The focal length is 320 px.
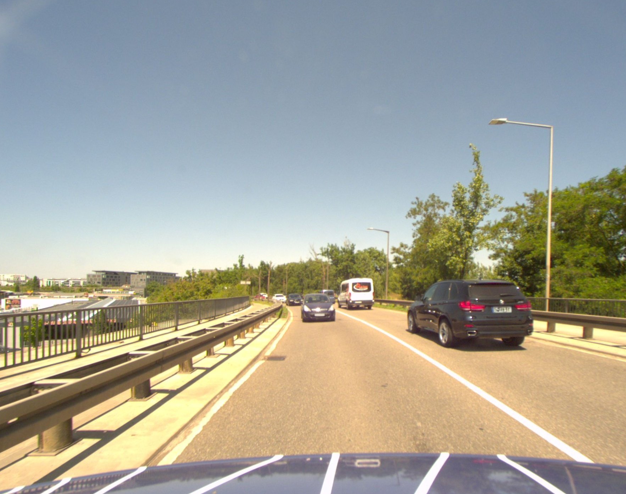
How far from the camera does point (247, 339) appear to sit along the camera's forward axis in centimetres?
1016

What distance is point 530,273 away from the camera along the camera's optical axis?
1909 cm

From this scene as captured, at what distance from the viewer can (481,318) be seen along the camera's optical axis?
6.28 meters

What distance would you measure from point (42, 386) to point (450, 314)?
798 cm

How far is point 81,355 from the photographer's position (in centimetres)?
731

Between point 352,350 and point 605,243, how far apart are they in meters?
17.0

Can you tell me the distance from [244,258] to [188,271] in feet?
41.5

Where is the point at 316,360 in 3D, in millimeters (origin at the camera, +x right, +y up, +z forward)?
(114, -2663, 7276)

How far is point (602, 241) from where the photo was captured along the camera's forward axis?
1659 centimetres

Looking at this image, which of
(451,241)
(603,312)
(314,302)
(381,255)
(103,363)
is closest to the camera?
(103,363)

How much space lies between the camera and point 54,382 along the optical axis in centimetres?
547

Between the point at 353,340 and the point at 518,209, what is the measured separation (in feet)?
71.9

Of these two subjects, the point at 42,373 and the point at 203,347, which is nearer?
the point at 203,347

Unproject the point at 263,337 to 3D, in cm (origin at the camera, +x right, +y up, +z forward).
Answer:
(-163, -308, 1081)

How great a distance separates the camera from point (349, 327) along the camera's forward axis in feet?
47.1

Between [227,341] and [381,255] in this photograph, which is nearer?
[227,341]

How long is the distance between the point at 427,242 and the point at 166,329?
2247 centimetres

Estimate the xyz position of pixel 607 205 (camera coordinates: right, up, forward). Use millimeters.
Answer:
(13141, 1871, 13795)

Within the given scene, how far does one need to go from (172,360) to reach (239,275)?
225ft

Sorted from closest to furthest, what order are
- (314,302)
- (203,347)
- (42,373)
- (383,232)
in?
(203,347) < (42,373) < (314,302) < (383,232)

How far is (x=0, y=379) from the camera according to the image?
17.0 feet

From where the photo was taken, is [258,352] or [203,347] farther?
[258,352]

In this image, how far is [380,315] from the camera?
20.3 metres
